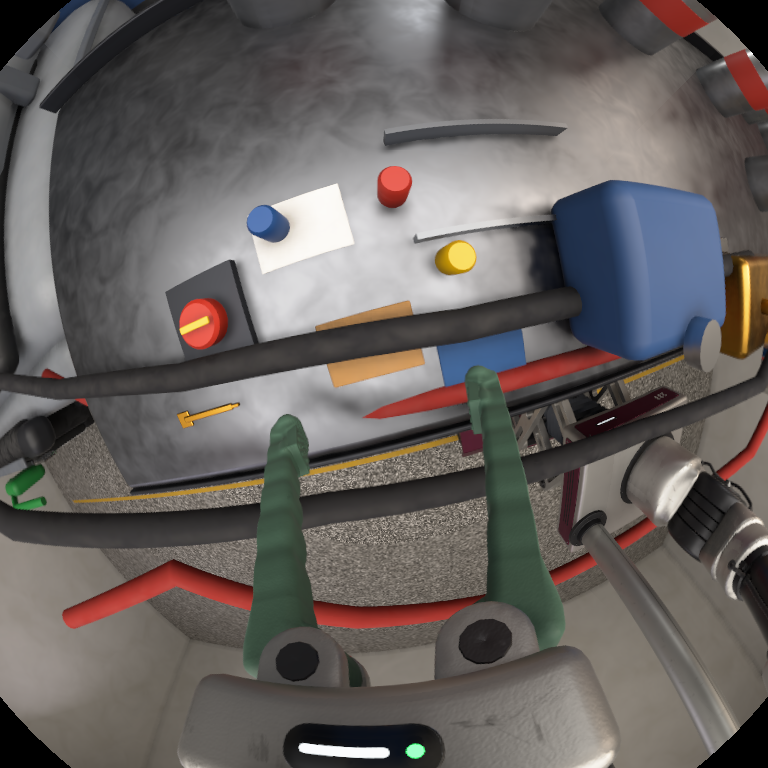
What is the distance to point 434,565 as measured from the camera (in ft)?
5.587

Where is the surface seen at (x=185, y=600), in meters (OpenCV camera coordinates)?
(-1.967, 2.145, 1.936)

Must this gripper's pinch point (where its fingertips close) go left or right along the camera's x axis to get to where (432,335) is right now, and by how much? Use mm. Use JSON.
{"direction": "right", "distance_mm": 57}

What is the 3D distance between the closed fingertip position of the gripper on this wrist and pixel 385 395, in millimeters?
247

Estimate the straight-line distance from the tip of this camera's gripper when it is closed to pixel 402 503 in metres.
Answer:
0.157

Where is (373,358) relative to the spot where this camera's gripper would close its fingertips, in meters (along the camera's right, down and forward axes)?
(-0.014, -0.049, 0.224)

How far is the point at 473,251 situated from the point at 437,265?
61 millimetres

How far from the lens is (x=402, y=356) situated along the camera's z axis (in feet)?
1.303

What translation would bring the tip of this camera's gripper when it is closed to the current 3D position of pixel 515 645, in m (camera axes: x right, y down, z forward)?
(0.022, 0.029, -0.140)

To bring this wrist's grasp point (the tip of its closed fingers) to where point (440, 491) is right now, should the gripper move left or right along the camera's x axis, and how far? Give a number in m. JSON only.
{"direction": "right", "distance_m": 0.058}

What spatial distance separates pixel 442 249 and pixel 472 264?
0.140 ft

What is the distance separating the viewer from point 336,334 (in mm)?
347

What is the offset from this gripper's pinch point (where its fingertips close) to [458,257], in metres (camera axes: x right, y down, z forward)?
(0.084, -0.157, 0.135)

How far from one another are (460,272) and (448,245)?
0.034 metres

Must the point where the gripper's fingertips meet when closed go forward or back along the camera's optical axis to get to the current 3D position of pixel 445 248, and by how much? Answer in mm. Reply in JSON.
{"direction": "forward", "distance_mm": 138}

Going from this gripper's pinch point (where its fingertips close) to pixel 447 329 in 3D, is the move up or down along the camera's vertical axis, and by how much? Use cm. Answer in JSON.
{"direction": "up", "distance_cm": 7.9}

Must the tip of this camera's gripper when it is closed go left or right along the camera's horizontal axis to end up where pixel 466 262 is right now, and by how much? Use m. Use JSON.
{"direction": "right", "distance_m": 0.094}

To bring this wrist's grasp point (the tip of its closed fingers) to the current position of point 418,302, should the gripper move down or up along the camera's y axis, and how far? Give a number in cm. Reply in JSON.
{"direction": "up", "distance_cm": 12.2}

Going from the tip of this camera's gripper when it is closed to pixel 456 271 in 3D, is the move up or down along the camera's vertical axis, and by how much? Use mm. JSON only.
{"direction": "up", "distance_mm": 143}

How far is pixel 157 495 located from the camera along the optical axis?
1.497m
